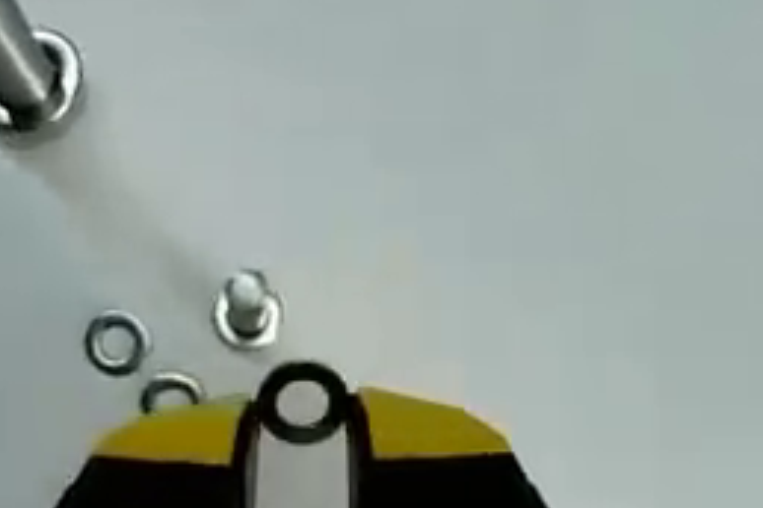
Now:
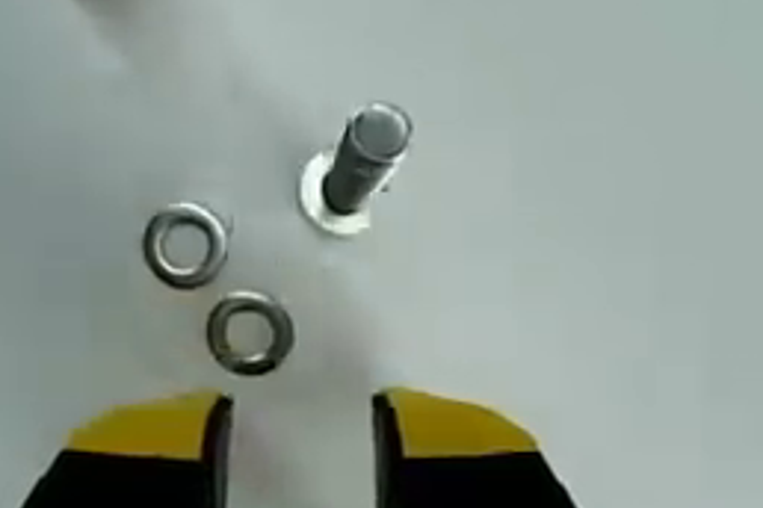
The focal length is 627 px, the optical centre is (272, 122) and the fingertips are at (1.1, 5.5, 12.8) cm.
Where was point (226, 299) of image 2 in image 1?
[155, 380]
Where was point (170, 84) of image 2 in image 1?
[92, 219]
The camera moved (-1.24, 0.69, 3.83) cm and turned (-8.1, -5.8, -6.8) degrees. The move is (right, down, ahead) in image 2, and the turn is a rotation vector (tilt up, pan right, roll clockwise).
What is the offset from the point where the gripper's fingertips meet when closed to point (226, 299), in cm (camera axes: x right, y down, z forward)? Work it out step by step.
Match in image 1: (155, 380)
Lens distortion: too large to triangulate
Estimated depth ≈ 13.9 cm
Right of the camera ≈ -1.1 cm
Down from the camera ≈ 4.1 cm
Offset = (right, down, depth) - fingertips = (-1.1, 4.1, 13.9) - (1.1, 5.5, 12.8) = (-2.2, -1.4, 1.1) cm
Would closing now pinch that exact spot? maybe
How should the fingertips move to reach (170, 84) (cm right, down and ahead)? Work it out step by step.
Match in image 1: (92, 219)
Lens distortion: too large to triangulate
Estimated depth ≈ 15.3 cm
Right of the camera = (x - centre x) * depth / focal length = (170 - 272) * 15.3 / 627 = -2.5 cm
Down from the camera = (y - centre y) * depth / focal length = (84 - 122) * 15.3 / 627 = -0.9 cm
Offset = (right, down, depth) - fingertips = (-2.5, -0.9, 15.3) - (1.1, 5.5, 12.8) = (-3.6, -6.4, 2.5) cm
Would closing now pinch that exact spot? no
